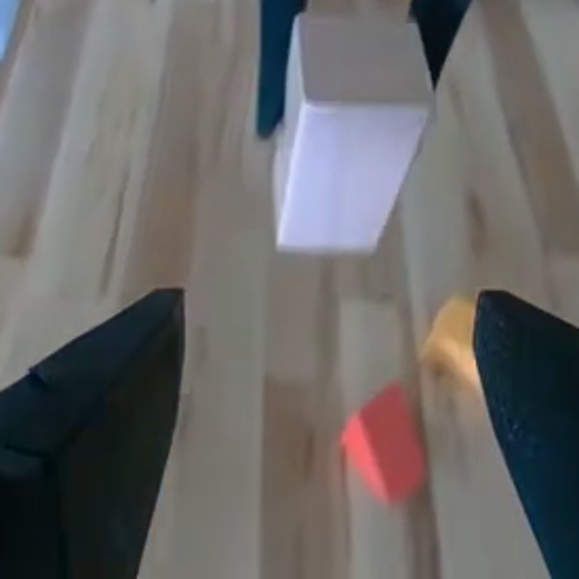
**Within the frame, could more equal-width items be lined up side by side to the left of the orange block at [384, 449] than to its right?**
yes

**Which half of the photo, right or left, would you crop off to get rid of the orange block at [384, 449]?**
right

